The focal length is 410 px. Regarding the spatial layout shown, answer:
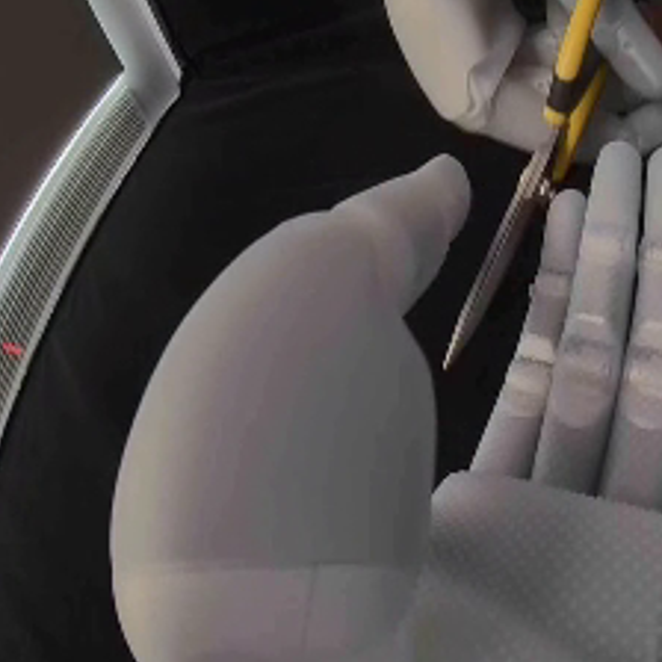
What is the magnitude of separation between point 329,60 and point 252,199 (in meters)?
0.47

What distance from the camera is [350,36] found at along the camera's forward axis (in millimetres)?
1155

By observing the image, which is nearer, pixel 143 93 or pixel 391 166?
pixel 391 166

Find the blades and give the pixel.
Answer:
(509, 234)

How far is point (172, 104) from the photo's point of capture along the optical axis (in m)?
1.49

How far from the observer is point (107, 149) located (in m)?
1.30

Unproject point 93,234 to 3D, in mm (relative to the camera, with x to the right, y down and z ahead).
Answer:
(-818, -233, 1262)

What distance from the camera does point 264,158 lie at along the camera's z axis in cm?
106.3

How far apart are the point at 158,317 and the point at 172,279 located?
0.09 m

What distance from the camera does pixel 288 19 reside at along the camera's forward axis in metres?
1.26

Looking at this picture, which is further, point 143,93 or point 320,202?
point 143,93

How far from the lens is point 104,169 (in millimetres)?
1299

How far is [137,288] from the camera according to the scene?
3.472ft

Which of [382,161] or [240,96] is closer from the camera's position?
[382,161]

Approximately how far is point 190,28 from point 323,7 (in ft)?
1.81

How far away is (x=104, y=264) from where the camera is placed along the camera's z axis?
3.879ft

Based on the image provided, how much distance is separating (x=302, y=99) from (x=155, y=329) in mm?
653

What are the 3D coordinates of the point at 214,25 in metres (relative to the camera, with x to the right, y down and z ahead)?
(-0.489, -0.888, 1.335)
